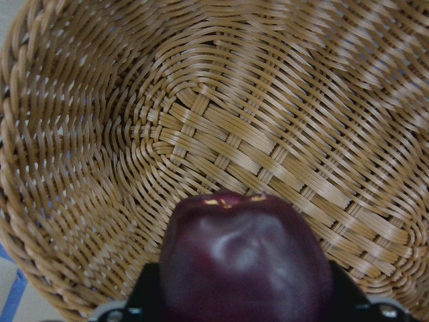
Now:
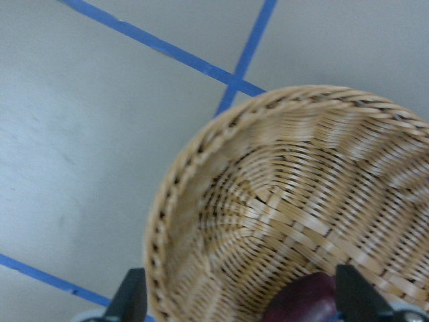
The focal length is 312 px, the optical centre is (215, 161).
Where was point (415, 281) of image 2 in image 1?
[392, 217]
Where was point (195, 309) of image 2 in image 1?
[83, 247]
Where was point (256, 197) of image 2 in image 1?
[176, 100]
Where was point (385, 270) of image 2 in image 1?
[352, 202]
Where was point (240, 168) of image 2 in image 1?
[154, 59]
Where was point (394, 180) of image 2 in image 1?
[363, 76]
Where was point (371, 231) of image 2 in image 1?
[333, 148]
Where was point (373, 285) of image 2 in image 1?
[337, 222]
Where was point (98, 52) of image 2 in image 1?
out of view
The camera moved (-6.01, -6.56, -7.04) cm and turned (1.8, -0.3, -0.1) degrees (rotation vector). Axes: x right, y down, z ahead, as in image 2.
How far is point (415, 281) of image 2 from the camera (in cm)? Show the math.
In image 1: (392, 217)
Lens distortion: small
Corrected for the turn = (392, 217) rotated by (-1.8, 0.3, 0.1) degrees = (395, 228)
Disparity in y = 228 − 281 = -53 px
Pixels from centre = 228 − 161 = 67 px
Depth = (focal length × move down − pixels from centre × move ahead) / disparity = (312 × (-6.56) − 67 × (-7.04)) / (-53) = (-2046.72 − (-471.68)) / (-53) = -1575.04 / (-53) = 29.7 cm
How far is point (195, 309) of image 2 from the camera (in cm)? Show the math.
In image 1: (83, 247)
Lens distortion: small
Corrected for the turn = (83, 247) rotated by (-1.8, 0.3, 0.1) degrees = (84, 257)
Disparity in x = 84 − 195 = -111 px
Pixels from centre = 84 − 215 = -131 px
Depth = (focal length × move right − pixels from centre × move ahead) / disparity = (312 × (-6.01) − (-131) × (-7.04)) / (-111) = (-1875.12 − 922.24) / (-111) = -2797.36 / (-111) = 25.2 cm
